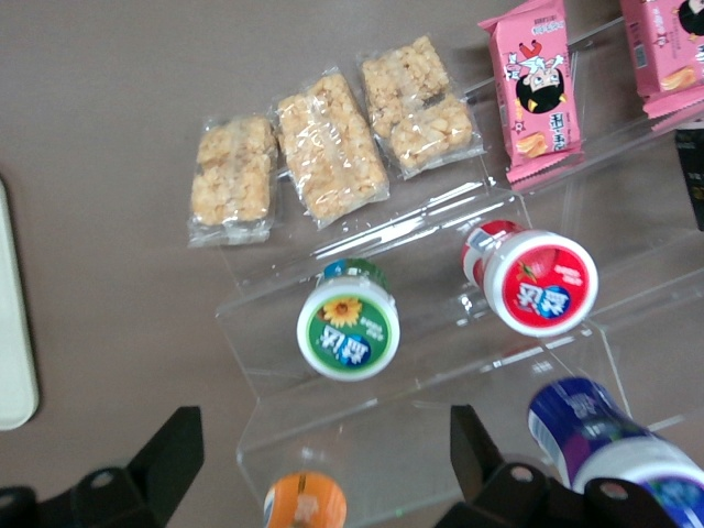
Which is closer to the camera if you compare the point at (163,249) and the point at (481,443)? the point at (481,443)
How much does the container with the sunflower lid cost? Can't tell from the photo.
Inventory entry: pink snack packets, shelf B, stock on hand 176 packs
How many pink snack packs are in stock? 176 packs
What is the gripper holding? The gripper isn't holding anything.
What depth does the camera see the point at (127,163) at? 37.9 centimetres
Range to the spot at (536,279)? 21.8 centimetres
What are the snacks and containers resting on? They are on a clear plastic stepped rack on a plain grey-brown surface.
